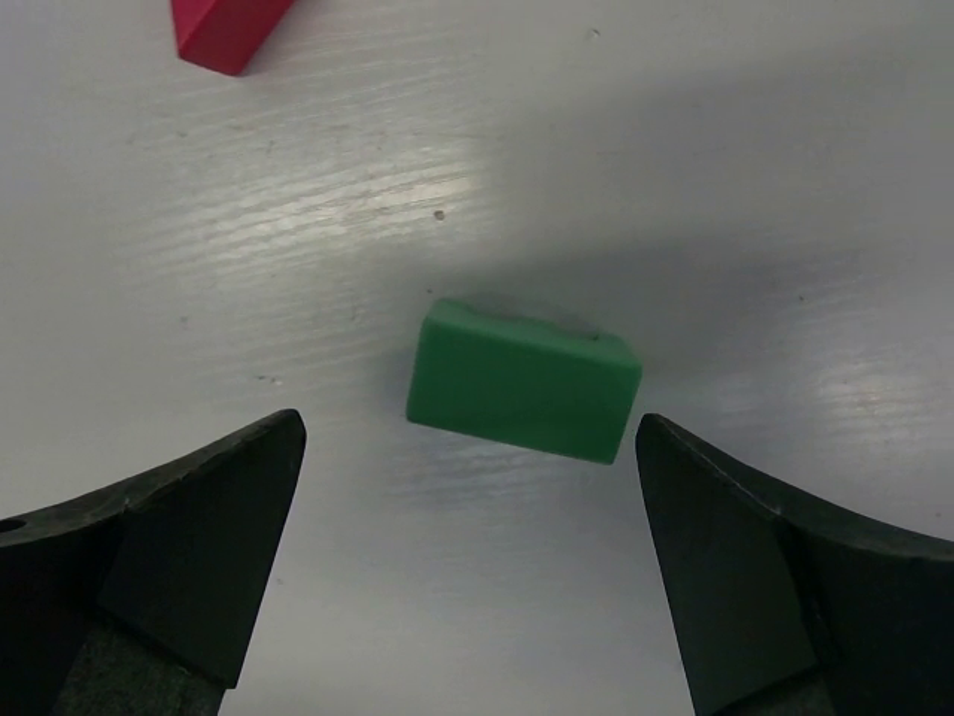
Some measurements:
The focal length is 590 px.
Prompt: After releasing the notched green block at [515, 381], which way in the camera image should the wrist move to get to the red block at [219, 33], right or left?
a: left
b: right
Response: a

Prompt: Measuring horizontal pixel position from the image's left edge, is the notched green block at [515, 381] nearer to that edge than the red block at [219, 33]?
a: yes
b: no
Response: b

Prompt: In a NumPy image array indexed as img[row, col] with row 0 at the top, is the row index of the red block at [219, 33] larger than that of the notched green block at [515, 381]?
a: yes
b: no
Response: b

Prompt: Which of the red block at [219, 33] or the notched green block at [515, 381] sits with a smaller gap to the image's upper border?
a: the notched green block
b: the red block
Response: b

